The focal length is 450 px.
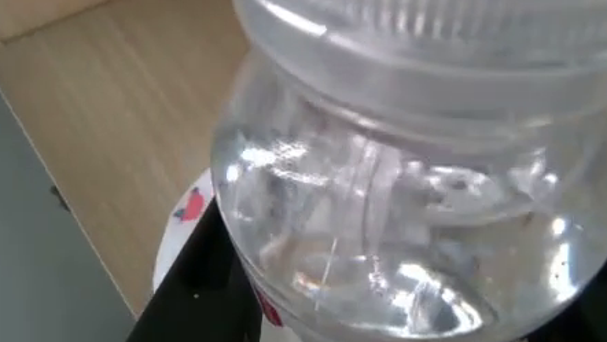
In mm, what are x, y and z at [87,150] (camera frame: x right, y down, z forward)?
(-199, -19, 428)

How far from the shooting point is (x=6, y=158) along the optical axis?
1.177m

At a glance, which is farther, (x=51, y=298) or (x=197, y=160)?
(x=51, y=298)

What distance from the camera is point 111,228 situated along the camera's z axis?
39.5 centimetres

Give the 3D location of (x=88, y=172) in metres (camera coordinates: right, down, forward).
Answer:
(-0.194, 0.001, 0.418)

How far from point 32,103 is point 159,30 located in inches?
5.66

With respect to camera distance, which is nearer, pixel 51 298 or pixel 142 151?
pixel 142 151

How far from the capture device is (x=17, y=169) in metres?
1.163

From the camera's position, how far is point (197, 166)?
16.63 inches

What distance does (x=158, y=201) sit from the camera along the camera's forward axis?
0.407 m

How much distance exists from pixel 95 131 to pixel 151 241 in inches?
5.00

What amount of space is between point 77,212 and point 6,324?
2.616ft

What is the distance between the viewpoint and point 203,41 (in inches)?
19.26

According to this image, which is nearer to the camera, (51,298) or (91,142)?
(91,142)

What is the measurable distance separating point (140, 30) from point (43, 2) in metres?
0.096

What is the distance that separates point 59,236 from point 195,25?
2.625ft

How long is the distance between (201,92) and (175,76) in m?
0.034

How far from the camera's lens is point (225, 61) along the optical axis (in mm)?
478

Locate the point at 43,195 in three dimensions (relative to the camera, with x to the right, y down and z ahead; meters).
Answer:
(-0.626, 0.060, 1.122)

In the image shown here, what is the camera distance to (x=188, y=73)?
1.541 feet

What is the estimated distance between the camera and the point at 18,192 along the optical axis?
44.65 inches
